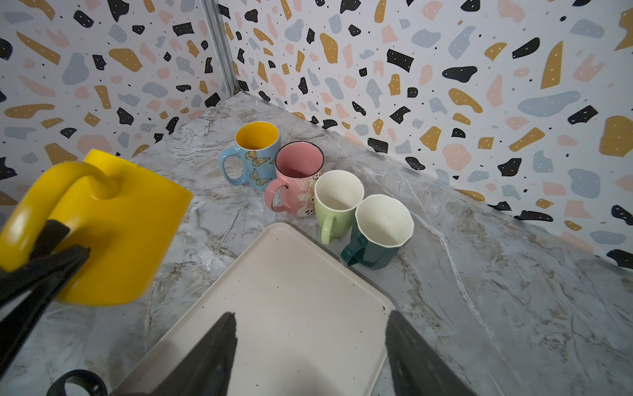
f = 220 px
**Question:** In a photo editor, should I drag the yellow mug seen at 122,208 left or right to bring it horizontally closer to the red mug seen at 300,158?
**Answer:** right

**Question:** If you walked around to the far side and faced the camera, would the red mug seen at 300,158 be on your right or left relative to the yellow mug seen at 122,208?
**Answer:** left

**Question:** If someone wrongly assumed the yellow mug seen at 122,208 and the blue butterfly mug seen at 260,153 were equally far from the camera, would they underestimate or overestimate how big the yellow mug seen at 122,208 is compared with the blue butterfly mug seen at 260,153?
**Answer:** overestimate

